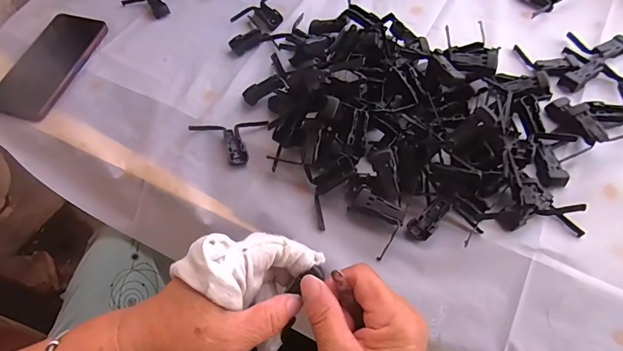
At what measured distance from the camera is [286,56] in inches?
19.20

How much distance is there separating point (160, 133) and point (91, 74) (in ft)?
0.446

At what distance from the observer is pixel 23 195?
30.04 inches

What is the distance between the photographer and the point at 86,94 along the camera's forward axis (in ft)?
1.480

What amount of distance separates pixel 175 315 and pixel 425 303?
211 millimetres

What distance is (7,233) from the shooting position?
0.756 meters

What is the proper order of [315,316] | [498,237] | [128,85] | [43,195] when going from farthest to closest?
[43,195] → [128,85] → [498,237] → [315,316]

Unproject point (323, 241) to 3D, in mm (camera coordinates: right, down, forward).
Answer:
(10, 62, 364)

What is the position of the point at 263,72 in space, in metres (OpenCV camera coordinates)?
(-0.060, -0.122, 0.473)

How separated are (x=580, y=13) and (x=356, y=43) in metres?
0.295

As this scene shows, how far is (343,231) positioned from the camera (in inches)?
14.67

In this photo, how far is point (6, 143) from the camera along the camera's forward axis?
0.426 m

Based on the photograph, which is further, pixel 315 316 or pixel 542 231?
pixel 542 231

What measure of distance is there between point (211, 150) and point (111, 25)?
25.5 cm

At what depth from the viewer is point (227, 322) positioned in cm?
22.9

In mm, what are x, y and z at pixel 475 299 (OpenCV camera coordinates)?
(137, 106, 339)

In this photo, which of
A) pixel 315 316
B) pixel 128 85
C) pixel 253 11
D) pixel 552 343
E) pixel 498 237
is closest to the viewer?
pixel 315 316

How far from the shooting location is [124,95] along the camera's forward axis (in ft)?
1.450

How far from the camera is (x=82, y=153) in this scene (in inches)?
16.54

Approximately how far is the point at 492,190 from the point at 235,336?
283mm

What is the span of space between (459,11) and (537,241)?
12.67 inches

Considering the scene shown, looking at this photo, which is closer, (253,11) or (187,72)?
(187,72)
